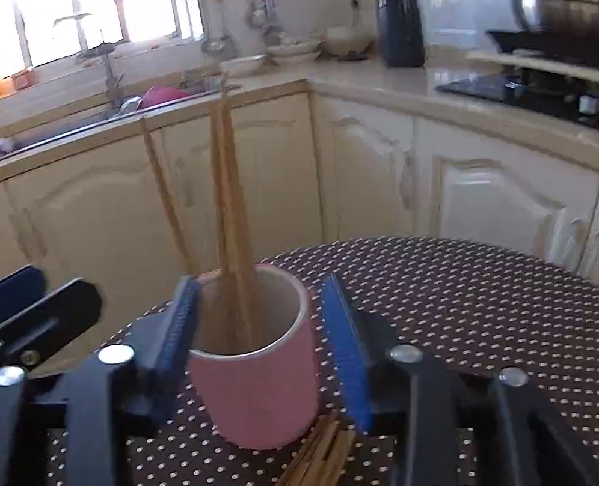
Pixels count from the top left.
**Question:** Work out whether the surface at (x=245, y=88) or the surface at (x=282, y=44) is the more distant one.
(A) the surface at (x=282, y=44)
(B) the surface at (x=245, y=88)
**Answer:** (A)

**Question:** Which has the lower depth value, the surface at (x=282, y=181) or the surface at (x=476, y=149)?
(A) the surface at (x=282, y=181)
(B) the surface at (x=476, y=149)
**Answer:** (B)

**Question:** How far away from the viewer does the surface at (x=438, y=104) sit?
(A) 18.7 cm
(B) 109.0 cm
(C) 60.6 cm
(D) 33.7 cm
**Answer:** (C)

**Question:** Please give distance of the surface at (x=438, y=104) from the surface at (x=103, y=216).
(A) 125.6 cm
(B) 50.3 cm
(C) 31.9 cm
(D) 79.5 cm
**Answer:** (D)

